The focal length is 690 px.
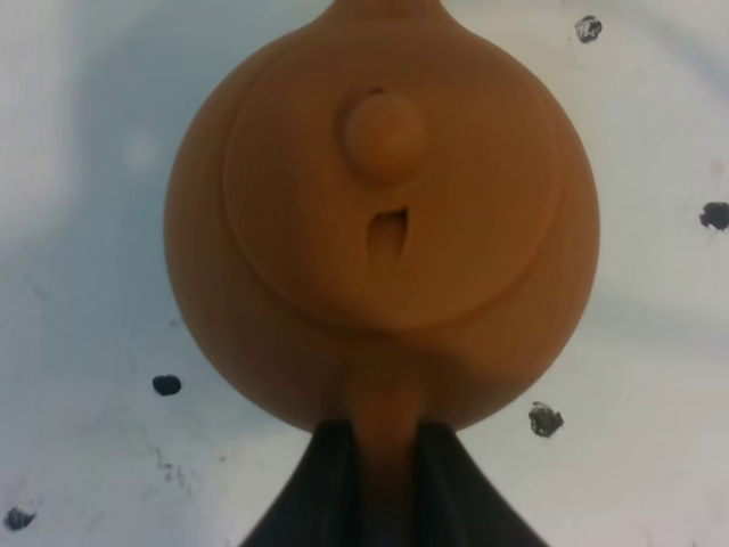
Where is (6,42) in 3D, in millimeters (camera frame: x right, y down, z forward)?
(-117, -75, 228)

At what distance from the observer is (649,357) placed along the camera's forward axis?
0.695ft

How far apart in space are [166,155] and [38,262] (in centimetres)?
5.3

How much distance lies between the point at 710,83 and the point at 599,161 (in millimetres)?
43

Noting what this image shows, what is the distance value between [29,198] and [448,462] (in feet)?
0.61

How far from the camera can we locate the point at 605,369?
0.695 feet

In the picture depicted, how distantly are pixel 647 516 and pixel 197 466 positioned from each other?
0.445 ft

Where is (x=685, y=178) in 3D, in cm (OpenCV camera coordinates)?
(9.9, -2.9, 21.7)

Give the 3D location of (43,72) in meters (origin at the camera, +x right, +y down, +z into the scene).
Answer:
(-0.104, -0.065, 0.227)

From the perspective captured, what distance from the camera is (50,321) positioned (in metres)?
0.22

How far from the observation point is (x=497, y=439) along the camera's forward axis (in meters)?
0.21

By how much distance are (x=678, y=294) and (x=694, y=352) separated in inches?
0.71

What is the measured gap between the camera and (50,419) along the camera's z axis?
21.6 cm

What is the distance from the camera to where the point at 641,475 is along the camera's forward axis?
20.9cm

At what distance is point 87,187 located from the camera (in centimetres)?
22.3

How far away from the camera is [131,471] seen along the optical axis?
0.701 feet

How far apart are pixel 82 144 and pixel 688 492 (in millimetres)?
216

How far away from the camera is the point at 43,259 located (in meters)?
0.22
